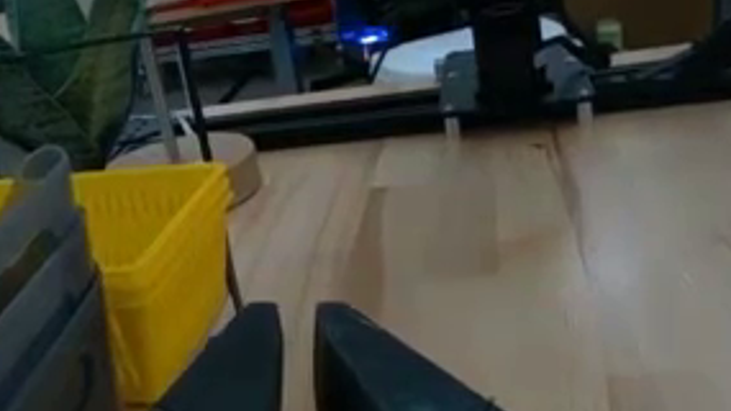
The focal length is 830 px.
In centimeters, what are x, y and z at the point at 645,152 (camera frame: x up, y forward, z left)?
(3.9, 66.4, -20.6)

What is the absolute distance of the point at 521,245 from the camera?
1.801ft

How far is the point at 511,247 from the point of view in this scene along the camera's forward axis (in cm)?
54.7

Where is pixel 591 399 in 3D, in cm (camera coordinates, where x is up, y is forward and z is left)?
(-8.6, 38.9, -9.8)

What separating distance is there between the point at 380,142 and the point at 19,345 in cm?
56.1

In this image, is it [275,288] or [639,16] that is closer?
[275,288]

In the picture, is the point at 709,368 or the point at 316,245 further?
the point at 316,245

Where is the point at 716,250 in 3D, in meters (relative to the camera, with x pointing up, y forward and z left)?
(-0.026, 0.510, -0.197)

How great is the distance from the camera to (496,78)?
2.451 ft

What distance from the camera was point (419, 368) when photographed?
86 millimetres

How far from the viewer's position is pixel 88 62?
454 millimetres

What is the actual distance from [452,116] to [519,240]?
235mm

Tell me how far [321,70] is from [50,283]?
125.55 inches

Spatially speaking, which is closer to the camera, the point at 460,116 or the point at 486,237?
the point at 486,237

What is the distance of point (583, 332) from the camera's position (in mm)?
445

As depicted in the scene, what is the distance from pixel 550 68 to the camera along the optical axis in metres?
0.78

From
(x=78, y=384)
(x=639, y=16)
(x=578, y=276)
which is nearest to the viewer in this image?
(x=78, y=384)

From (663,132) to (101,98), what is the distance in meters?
0.45

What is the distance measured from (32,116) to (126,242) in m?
0.11

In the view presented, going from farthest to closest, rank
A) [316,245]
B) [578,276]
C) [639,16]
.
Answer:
[639,16] → [316,245] → [578,276]

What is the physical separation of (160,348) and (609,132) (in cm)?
47.9

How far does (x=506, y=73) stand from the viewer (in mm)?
744

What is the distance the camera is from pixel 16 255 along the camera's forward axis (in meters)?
0.24
